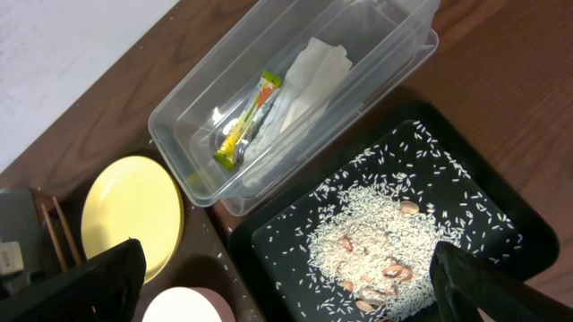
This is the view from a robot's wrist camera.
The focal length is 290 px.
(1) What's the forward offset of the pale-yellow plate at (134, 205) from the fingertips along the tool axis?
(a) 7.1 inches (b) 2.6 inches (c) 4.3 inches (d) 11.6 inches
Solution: d
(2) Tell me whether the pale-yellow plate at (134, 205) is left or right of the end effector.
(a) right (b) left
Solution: b
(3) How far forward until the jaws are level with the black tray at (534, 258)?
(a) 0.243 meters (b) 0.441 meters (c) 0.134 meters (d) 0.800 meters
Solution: c
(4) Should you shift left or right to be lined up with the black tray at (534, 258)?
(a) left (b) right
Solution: b
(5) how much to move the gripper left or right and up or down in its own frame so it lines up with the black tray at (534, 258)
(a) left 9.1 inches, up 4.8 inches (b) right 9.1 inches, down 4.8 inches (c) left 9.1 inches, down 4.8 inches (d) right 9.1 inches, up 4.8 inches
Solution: b
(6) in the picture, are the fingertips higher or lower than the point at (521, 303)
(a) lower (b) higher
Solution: b
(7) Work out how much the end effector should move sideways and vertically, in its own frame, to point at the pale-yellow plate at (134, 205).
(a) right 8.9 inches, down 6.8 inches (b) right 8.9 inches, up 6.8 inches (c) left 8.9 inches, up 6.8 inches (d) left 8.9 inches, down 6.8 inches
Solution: d
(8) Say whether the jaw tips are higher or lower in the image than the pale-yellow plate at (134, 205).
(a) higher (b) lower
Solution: b
